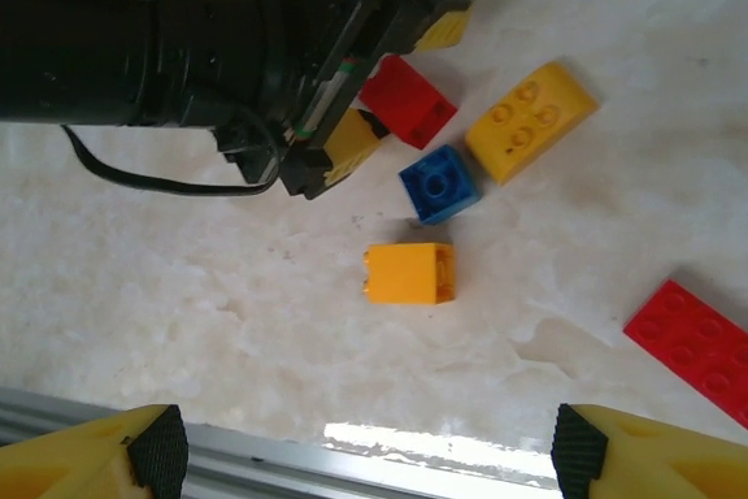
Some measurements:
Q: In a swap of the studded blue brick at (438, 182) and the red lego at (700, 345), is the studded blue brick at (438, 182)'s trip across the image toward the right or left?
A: right
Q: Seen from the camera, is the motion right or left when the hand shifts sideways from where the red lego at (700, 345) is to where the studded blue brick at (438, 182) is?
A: left
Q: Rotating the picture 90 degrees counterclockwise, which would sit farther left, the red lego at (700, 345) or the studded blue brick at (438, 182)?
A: the studded blue brick
